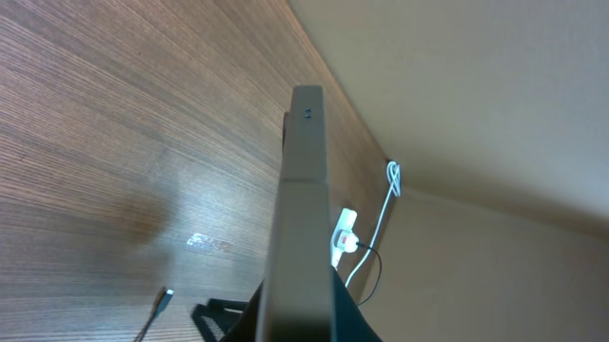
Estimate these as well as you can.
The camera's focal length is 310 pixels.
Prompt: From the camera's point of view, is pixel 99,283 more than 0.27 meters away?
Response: yes

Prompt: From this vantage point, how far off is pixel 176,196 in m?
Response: 0.393

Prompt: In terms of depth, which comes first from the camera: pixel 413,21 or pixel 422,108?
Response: pixel 413,21

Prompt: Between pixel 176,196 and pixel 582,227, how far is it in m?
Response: 1.080

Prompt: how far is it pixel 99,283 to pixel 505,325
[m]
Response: 1.044

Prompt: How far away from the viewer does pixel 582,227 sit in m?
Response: 0.873

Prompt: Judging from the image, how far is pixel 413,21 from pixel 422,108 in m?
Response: 0.240

